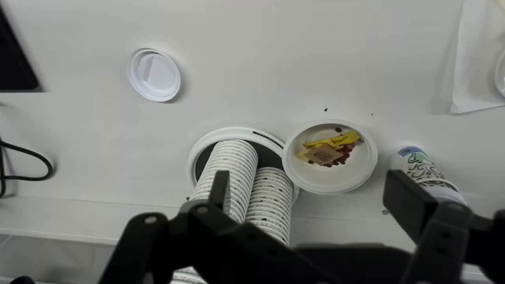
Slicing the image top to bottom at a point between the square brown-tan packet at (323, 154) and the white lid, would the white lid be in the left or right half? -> Left.
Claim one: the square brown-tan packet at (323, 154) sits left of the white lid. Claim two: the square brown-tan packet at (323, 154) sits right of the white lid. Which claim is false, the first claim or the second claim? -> The first claim.
